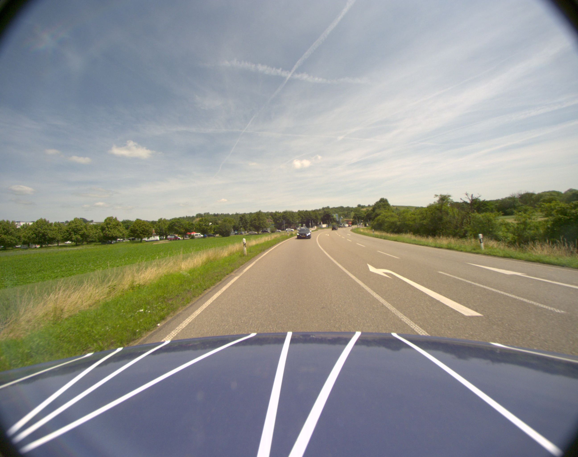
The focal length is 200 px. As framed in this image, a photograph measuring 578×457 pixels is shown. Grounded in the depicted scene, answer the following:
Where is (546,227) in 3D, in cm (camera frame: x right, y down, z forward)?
(1569, -19, 1245)

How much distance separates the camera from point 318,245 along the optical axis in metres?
17.9

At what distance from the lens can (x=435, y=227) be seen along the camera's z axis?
26.6 meters

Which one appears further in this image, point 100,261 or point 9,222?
point 9,222

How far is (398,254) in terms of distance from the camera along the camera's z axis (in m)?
11.7

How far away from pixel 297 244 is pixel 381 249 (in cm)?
780

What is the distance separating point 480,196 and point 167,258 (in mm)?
34938

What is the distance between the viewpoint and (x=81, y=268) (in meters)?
18.7

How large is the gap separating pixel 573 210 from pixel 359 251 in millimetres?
12025

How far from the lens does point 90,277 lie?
42.0ft

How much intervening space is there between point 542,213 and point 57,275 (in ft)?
114

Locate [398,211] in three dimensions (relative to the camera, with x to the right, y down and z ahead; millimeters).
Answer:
(21711, -3793, 40531)

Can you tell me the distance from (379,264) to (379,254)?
2.88 m

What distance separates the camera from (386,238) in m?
23.1

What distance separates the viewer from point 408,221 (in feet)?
106

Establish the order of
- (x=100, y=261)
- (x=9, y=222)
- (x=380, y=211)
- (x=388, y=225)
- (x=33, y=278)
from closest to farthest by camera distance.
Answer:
1. (x=33, y=278)
2. (x=100, y=261)
3. (x=388, y=225)
4. (x=380, y=211)
5. (x=9, y=222)

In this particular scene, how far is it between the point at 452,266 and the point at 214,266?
9846mm

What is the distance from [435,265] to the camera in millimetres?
8167

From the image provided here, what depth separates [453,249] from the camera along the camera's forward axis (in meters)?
12.1

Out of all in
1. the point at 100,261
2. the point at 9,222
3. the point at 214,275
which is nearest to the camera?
the point at 214,275

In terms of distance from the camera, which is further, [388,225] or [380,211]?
[380,211]

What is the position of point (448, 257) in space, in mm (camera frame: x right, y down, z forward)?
(7873, 1325, 10118)

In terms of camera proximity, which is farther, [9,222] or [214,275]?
[9,222]
